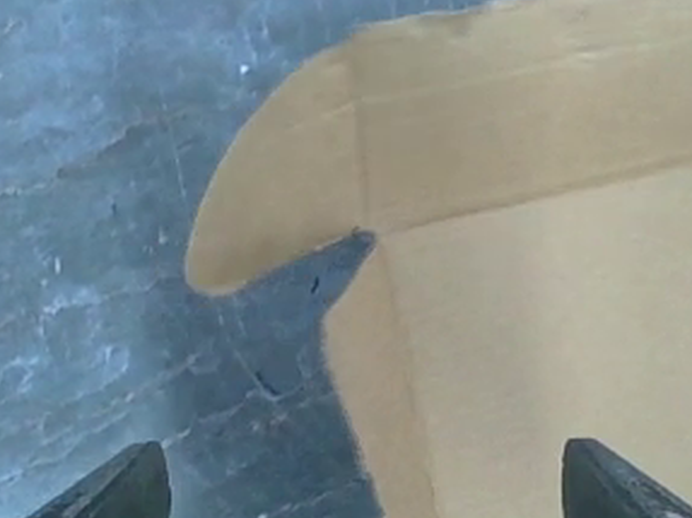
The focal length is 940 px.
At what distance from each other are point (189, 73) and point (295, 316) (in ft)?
0.342

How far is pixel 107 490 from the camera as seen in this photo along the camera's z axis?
120 millimetres

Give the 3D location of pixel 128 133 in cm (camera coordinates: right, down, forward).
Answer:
(-8.3, -4.7, 36.6)

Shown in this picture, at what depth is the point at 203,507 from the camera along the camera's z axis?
33.8 cm

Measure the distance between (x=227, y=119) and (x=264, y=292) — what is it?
70 millimetres

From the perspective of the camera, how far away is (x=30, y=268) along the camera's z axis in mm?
347

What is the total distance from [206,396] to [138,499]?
221 mm

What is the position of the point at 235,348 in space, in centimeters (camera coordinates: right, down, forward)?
(-4.2, 3.4, 35.4)

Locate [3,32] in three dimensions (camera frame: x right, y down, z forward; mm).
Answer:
(-130, -85, 366)

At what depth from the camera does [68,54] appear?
0.369 m

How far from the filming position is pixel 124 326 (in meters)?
0.348

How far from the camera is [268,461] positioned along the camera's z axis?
34.7 cm

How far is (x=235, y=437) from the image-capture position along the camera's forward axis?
34.7cm

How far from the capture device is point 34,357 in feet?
1.115

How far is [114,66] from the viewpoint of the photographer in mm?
371
